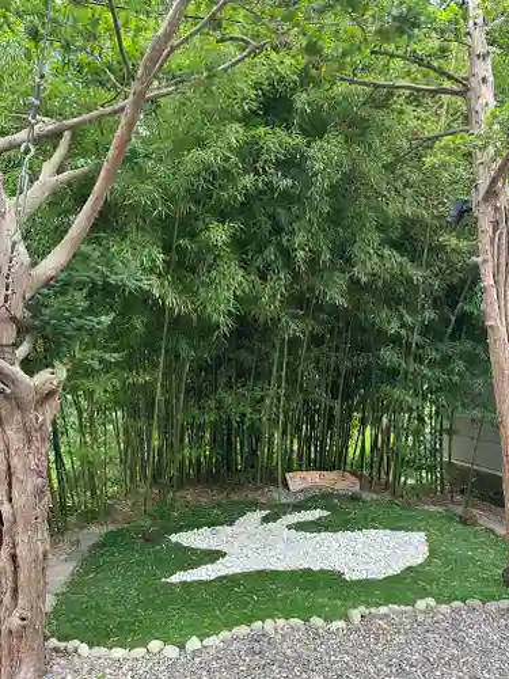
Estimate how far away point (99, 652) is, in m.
2.511
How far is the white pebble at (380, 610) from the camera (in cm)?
283.4
